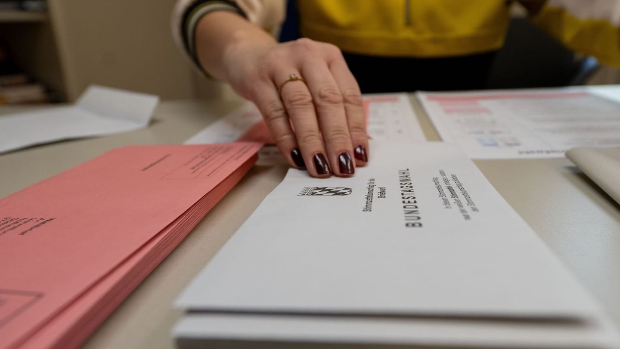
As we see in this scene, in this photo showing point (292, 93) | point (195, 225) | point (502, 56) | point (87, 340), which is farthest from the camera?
point (502, 56)

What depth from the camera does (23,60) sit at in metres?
1.72

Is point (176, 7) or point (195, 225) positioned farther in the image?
point (176, 7)

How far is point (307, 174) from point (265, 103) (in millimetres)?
114

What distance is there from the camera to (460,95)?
742 millimetres

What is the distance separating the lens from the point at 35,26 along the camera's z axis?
5.34 feet

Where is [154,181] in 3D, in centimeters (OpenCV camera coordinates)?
(-13, 1, 36)

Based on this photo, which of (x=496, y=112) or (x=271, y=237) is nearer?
(x=271, y=237)

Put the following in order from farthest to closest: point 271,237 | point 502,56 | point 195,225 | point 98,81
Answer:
1. point 98,81
2. point 502,56
3. point 195,225
4. point 271,237

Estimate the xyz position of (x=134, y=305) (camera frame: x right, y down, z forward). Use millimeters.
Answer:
(-95, 71, 230)

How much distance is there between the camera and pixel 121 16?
1.87 metres

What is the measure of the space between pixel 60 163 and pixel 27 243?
0.85 ft

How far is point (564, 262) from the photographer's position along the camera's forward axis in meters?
0.25

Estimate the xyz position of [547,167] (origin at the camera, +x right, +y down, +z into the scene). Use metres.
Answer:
(0.24, -0.01, 0.41)

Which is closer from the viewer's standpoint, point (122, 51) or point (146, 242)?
point (146, 242)

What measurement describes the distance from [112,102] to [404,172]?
555mm

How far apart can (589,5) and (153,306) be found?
84 centimetres

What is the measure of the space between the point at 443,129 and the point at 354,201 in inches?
11.7

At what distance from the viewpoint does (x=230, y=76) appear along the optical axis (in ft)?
1.82

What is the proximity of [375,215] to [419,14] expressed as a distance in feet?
2.51

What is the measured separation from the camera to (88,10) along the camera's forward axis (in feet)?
5.73

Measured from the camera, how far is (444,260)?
0.20 m

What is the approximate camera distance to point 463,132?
530 millimetres
